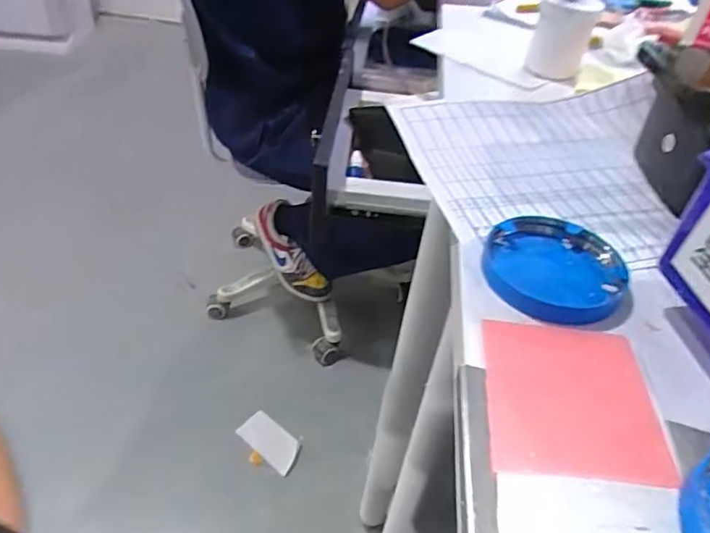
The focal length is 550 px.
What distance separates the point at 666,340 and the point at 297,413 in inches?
46.30

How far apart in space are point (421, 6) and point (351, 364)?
78.9cm

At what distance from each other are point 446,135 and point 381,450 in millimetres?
566

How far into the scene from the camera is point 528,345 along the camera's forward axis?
28.4cm

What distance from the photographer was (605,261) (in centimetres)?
31.7

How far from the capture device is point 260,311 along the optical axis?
1.426m

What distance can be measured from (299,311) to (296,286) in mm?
93

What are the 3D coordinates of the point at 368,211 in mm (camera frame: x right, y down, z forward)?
(15, -62, 631)

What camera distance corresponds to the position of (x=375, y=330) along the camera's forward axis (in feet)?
4.750

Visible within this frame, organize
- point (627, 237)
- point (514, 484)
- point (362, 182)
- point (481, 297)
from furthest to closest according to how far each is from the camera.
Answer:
point (362, 182) > point (627, 237) > point (481, 297) > point (514, 484)

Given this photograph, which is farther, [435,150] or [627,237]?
[435,150]

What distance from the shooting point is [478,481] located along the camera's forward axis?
22.6cm

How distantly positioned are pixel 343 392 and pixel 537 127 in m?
0.966

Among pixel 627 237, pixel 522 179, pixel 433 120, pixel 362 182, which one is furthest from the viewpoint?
pixel 362 182

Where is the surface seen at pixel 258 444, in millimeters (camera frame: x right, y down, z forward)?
(-201, 369, 1143)

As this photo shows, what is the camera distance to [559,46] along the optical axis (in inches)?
21.57

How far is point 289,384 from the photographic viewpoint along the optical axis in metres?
1.399

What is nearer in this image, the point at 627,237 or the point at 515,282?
the point at 515,282

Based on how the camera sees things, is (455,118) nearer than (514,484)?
No

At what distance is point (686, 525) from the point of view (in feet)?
0.698

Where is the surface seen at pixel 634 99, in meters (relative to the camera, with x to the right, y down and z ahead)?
(0.247, -0.148, 0.499)

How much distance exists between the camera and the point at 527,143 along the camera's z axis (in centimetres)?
44.6

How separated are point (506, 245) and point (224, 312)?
1.139 meters
